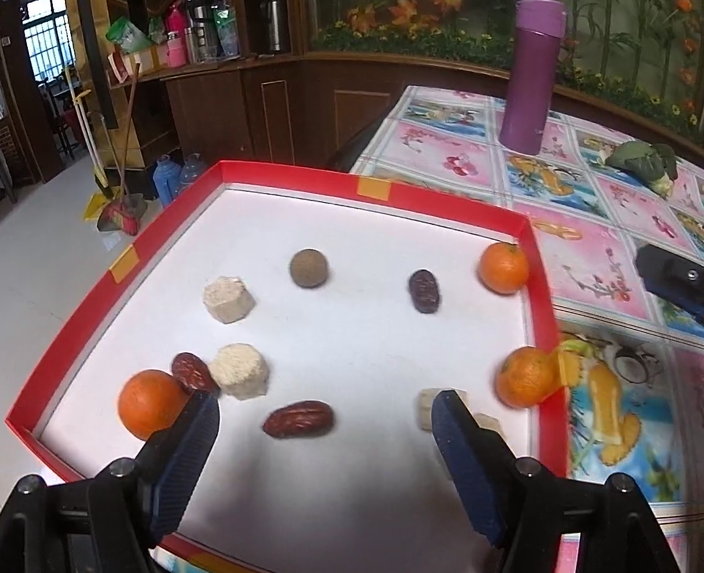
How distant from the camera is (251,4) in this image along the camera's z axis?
109.3 centimetres

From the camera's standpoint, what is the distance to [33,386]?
12.6 cm

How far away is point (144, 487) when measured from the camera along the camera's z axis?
0.060 m

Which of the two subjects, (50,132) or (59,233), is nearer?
(59,233)

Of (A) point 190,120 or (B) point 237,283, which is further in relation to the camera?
(A) point 190,120

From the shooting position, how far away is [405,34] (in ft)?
3.556

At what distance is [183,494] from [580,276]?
29.9 cm

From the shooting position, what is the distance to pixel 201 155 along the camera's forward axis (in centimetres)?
148.1

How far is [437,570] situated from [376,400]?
8.7cm

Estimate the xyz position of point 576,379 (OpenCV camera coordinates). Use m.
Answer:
(0.139, 0.055, 0.184)

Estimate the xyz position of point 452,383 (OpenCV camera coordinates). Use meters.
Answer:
(0.053, 0.050, 0.177)

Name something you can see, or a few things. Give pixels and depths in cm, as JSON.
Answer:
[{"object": "glossy fruit-print tablecloth", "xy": [614, 268], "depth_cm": 26.1}, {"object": "dull brown ball", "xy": [310, 268], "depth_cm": 20.6}, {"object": "shallow red-rimmed tray", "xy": [542, 279], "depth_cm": 20.5}]

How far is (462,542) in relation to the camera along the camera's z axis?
0.120 metres

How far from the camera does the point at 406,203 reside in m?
0.271

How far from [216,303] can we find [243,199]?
5.28 inches

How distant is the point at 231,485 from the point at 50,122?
3.922 m

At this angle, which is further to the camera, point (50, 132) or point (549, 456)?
point (50, 132)

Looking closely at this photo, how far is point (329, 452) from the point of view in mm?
147
